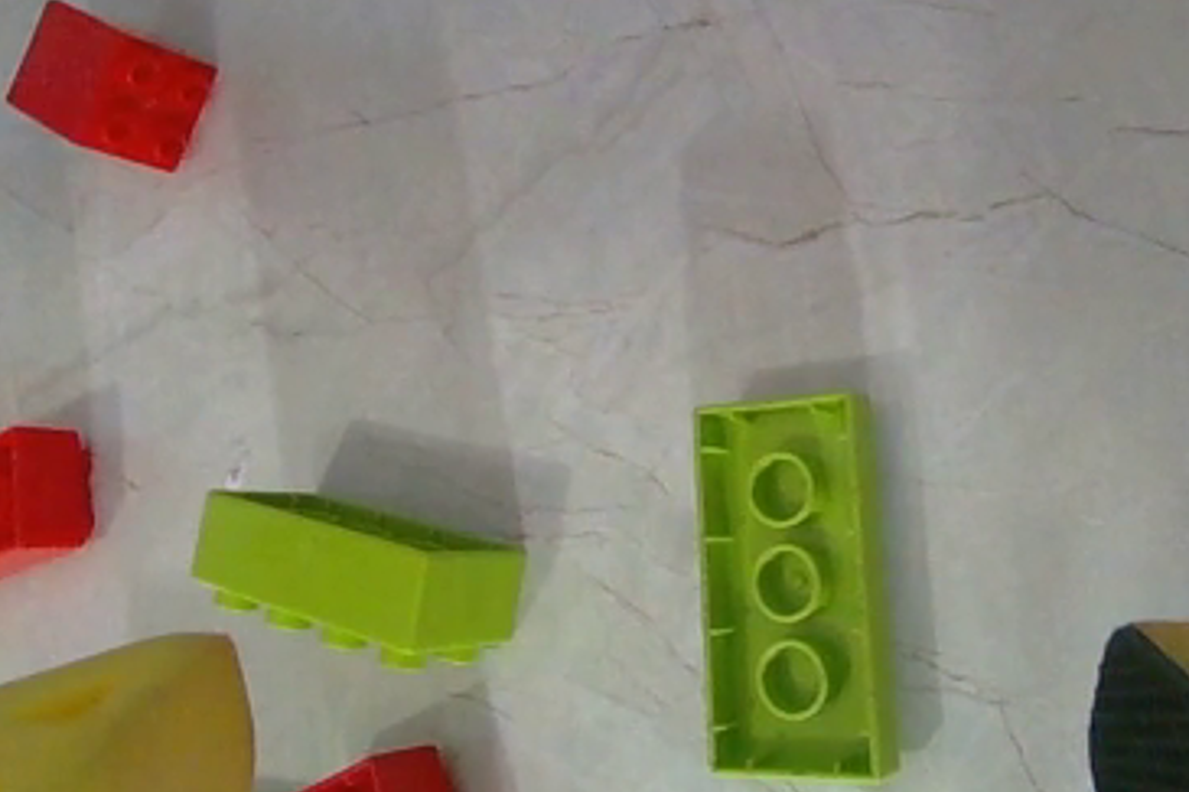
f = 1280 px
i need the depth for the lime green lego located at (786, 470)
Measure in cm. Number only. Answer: 23.0
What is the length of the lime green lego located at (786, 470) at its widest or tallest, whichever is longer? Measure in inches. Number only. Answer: 2.5
